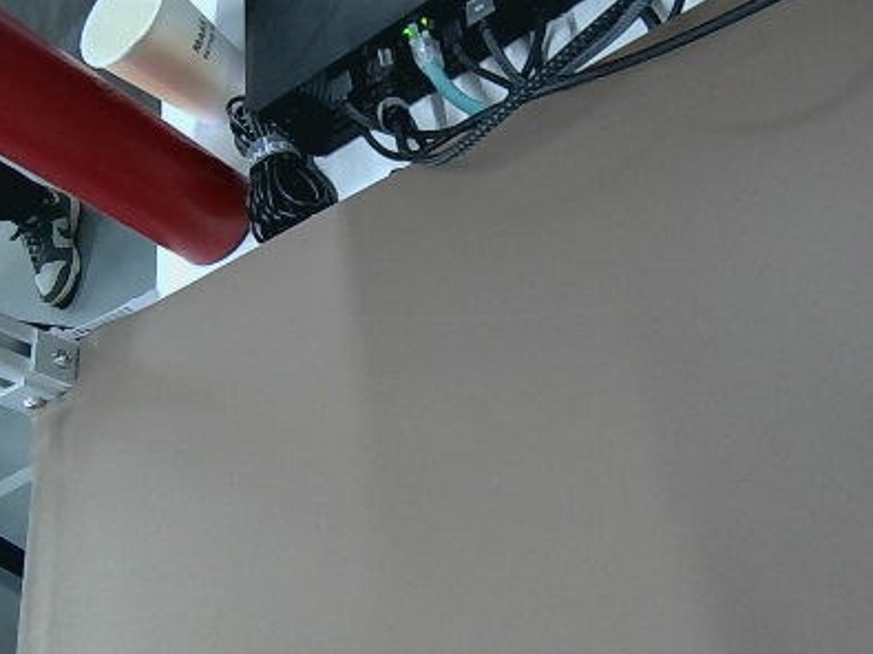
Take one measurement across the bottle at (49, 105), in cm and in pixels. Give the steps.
Physical span ~ 5.9 cm
Edges: (14, 159), (78, 62)
Span in pixels = sqrt((78 - 14)**2 + (159 - 62)**2) = 116 px
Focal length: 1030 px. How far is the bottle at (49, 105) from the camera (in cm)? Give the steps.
Depth = focal length * physical span / span in pixels = 1030 * 5.9 / 116 = 52.4 cm
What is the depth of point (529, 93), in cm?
39.7
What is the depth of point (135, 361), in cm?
50.5
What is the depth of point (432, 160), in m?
0.41
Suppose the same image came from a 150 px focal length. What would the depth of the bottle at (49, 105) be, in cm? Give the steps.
Depth = focal length * physical span / span in pixels = 150 * 5.9 / 116 = 7.6 cm
